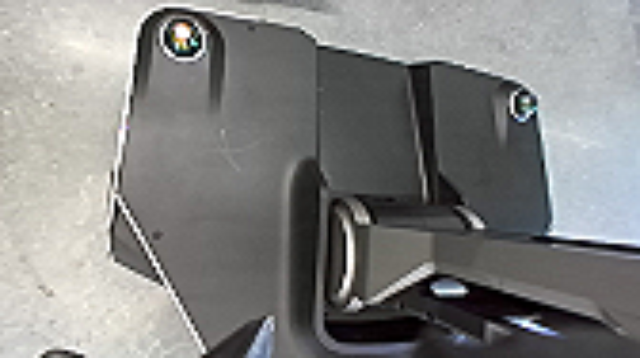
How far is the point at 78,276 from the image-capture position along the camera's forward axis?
0.638 meters

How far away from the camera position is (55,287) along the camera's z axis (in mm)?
627

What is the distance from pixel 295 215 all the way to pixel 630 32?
1.473 metres

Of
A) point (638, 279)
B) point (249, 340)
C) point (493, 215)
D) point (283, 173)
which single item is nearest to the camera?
point (249, 340)

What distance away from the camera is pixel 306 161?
439mm

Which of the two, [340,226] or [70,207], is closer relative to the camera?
[340,226]

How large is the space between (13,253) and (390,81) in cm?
72.2

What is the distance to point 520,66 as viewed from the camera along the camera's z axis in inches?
40.05

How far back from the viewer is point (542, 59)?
1.052m

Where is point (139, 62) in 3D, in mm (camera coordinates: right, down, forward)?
(-210, -135, 401)

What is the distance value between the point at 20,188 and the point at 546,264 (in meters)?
0.785

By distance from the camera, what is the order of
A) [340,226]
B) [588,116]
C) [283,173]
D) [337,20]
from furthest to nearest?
[588,116] > [337,20] > [283,173] > [340,226]

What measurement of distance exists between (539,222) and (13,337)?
929 millimetres

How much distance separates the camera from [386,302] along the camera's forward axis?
0.329 metres

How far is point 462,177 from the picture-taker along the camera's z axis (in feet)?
1.773

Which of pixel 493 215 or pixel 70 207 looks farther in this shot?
pixel 70 207

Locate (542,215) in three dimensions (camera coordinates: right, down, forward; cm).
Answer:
(38.0, 6.2, 58.8)

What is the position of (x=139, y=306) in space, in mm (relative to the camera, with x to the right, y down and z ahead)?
(-348, 246, 664)

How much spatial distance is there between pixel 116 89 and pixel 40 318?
438mm

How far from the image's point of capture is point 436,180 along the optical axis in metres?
0.527

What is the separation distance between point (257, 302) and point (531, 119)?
1.825 feet

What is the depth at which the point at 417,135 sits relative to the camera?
22.08 inches

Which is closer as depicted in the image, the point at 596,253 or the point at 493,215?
the point at 596,253
